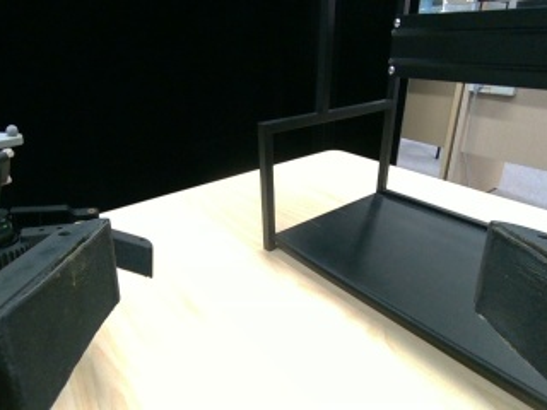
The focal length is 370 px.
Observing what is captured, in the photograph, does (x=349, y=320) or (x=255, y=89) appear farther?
(x=255, y=89)

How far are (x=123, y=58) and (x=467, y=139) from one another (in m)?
1.401

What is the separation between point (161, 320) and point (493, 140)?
162.1cm

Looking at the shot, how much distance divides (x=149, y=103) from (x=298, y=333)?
3.903 feet

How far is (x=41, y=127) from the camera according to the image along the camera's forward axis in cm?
109.8

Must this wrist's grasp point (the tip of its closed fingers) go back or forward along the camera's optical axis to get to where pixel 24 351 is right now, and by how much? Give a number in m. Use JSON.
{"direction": "back", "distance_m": 0.054}

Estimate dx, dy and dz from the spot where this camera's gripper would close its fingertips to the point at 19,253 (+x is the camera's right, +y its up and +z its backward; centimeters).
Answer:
(-14.5, -2.1, -8.7)

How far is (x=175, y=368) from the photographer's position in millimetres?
267

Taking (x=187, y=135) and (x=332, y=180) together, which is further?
(x=187, y=135)

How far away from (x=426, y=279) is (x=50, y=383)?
329 millimetres

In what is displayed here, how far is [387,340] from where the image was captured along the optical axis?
293 millimetres

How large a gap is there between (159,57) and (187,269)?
43.13 inches

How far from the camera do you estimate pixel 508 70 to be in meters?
0.342

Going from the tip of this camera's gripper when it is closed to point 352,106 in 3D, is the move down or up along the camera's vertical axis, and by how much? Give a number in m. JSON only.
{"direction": "up", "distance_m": 0.115}

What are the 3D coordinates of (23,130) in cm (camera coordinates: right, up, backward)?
(-74.6, 22.2, -107.2)

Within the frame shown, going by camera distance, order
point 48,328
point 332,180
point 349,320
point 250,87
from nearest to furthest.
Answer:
point 48,328, point 349,320, point 332,180, point 250,87

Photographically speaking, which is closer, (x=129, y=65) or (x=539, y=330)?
(x=539, y=330)

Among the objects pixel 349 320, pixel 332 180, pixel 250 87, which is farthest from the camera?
pixel 250 87

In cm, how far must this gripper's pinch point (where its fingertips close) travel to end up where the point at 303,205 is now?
40.0

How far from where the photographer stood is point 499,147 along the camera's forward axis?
5.019 ft

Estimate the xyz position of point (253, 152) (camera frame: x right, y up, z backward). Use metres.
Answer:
(-0.090, 0.236, -1.682)

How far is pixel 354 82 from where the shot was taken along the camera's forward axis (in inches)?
55.70

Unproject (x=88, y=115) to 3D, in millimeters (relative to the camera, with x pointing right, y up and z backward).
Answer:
(-599, 290, -1173)

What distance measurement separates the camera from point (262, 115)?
5.367ft

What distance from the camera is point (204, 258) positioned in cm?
39.6

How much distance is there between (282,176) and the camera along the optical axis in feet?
1.993

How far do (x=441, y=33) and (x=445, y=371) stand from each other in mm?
312
